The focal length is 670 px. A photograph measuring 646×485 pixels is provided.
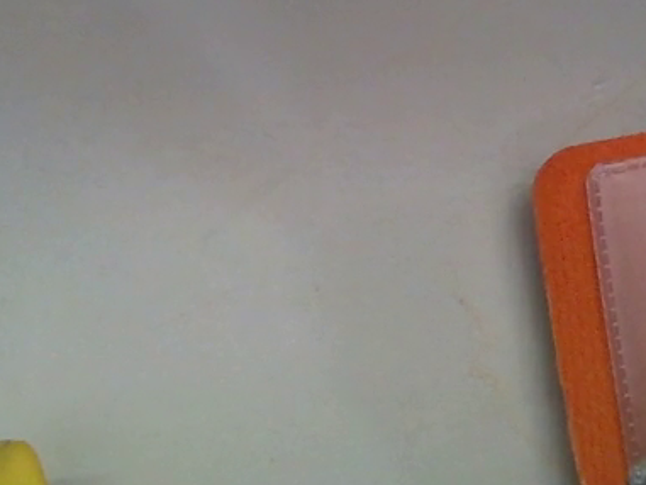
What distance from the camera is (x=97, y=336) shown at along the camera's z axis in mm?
110

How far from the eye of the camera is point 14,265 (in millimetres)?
112

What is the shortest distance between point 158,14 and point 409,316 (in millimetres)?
65

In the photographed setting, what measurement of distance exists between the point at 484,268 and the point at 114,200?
0.06 metres

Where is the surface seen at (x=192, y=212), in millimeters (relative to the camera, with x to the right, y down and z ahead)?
(-21, -5, 110)

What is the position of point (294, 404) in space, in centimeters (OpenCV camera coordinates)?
(-0.4, 2.6, 10.7)

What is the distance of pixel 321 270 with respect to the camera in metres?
0.11

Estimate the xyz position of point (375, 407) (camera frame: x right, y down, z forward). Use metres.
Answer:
(0.008, 0.026, 0.106)

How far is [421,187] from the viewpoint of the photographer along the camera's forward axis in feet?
0.35

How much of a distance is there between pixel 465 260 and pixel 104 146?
62 mm

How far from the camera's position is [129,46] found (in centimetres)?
11.2

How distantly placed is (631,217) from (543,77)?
27mm

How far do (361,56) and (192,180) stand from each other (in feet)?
0.11

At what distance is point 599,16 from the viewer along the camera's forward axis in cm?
10.6

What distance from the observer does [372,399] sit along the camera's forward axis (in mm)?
106

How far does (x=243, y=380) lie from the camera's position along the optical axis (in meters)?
0.11

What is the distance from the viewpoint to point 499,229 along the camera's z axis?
0.11 metres

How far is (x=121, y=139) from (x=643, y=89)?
0.09m
